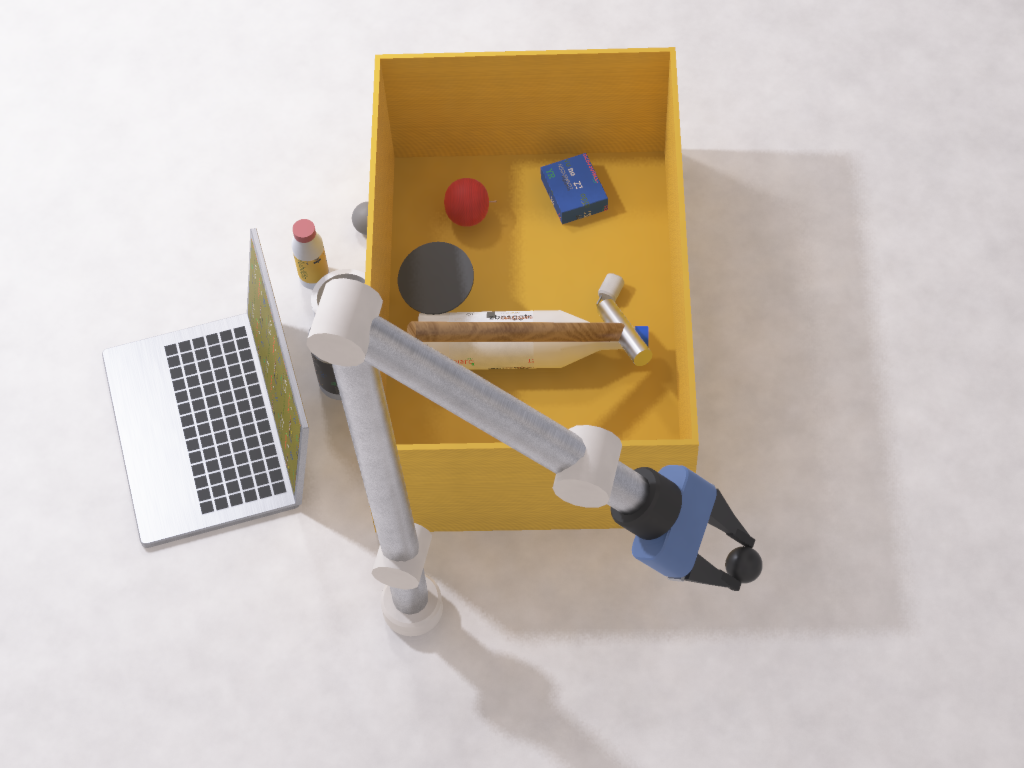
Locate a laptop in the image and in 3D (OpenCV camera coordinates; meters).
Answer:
(211, 419), at (-0.395, 0.047, 2.493)

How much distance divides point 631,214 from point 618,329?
25.4 cm

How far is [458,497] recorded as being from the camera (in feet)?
7.645

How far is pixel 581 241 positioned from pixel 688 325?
373mm

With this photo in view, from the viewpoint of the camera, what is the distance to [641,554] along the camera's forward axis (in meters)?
1.938

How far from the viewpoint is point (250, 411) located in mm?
2497

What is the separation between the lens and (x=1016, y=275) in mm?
2578

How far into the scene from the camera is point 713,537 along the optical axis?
239.5 centimetres

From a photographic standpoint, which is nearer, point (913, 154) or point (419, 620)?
point (419, 620)

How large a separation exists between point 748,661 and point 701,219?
0.658m

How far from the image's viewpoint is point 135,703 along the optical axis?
231.0 centimetres

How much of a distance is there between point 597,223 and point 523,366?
0.271 meters

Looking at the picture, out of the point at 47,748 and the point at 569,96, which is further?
the point at 569,96

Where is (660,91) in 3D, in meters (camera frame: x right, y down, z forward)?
(0.202, -0.399, 2.585)

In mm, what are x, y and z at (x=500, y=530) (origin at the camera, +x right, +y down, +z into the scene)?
(-15, 186, 2410)

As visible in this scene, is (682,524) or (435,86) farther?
(435,86)

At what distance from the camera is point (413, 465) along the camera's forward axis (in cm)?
225.7

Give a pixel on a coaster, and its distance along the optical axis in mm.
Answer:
[435, 278], 2505 mm

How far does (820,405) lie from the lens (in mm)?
2486
